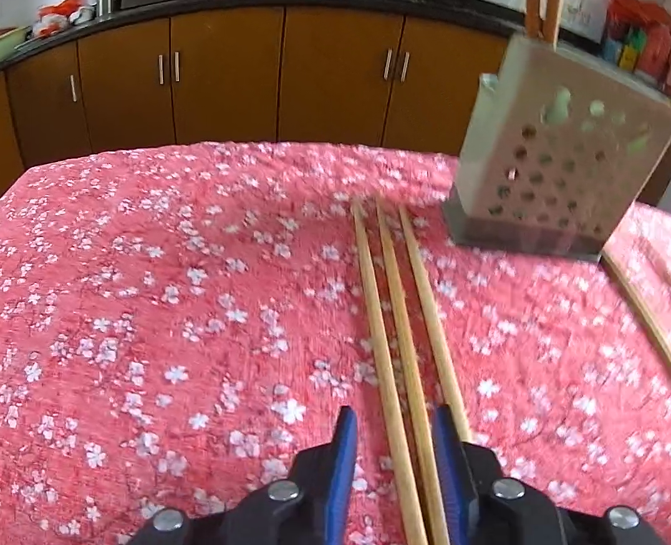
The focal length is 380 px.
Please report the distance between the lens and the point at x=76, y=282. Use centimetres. 20.3 cm
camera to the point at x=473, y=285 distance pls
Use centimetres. 22.1 cm
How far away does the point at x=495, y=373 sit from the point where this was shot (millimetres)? 173 mm
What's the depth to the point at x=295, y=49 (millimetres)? 1112 mm
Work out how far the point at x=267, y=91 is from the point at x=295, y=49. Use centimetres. 17.5 cm
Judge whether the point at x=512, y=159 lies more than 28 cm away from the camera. No
